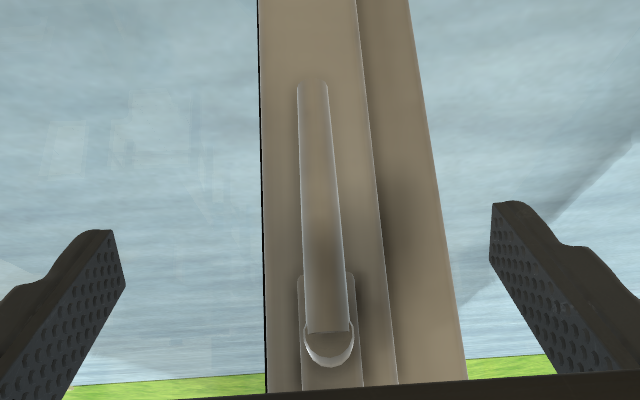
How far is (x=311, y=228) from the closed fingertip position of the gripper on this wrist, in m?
0.066

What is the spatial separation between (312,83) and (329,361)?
0.419ft

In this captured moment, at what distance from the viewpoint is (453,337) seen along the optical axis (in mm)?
281

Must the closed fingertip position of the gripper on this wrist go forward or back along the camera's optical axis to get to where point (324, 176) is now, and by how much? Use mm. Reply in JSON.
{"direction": "forward", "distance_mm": 75}

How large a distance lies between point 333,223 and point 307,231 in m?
0.012

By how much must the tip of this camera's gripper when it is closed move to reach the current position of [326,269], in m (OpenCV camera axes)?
(0.007, 0.015, 0.058)

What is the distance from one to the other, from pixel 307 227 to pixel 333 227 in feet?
0.036

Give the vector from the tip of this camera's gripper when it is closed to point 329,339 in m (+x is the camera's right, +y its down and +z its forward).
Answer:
(0.008, 0.042, 0.053)

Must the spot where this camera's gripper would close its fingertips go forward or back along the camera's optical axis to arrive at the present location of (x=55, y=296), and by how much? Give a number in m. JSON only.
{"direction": "back", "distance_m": 0.036}

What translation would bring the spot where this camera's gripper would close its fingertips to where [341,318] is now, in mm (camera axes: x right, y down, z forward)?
(13, 34, 53)

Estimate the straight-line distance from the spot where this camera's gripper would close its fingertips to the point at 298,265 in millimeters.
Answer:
114

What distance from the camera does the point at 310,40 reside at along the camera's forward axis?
0.328 metres

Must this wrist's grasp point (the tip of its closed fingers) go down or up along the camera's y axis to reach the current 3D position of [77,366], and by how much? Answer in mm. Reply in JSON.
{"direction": "down", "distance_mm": 27}

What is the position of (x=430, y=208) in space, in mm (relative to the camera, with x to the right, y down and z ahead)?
(63, 5, 308)

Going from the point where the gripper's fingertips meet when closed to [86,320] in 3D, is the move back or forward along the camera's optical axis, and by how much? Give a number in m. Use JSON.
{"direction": "back", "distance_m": 0.026}

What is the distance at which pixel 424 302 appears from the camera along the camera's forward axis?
28.8 cm

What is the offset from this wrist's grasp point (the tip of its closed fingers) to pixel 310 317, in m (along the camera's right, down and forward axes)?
(0.001, 0.034, 0.054)

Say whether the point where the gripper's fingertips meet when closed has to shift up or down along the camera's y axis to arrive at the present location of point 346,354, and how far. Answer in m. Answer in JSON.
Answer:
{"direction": "down", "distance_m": 0.050}

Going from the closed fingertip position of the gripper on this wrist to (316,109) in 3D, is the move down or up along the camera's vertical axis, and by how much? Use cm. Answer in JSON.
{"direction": "up", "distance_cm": 5.6}

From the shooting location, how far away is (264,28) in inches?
13.12
